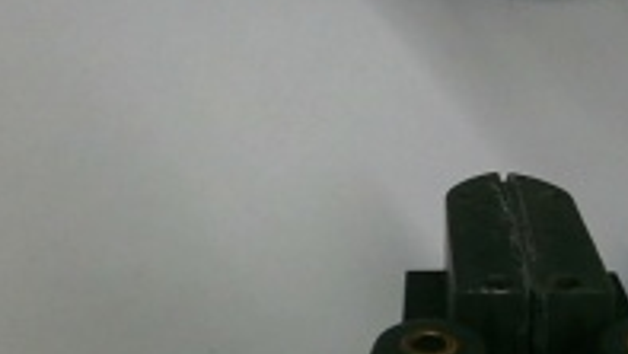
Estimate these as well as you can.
Input: What is the distance between the camera and the point at 533,183, in cm?
Output: 10.0 centimetres
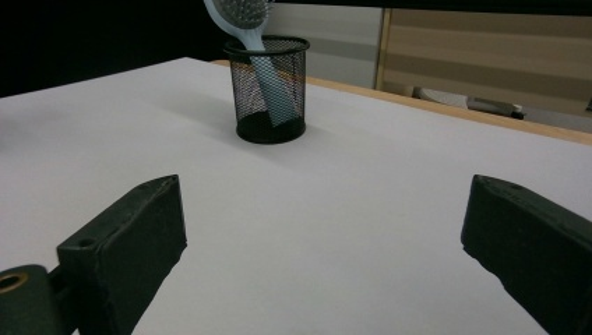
Input: What is the distance between the camera and the point at 356,14, in cm?
Output: 140.9 centimetres
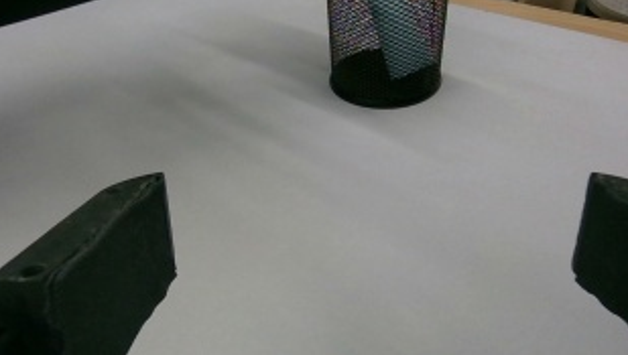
Input: What is the distance between the camera and the point at 559,305, in cm?
Output: 17.8 centimetres
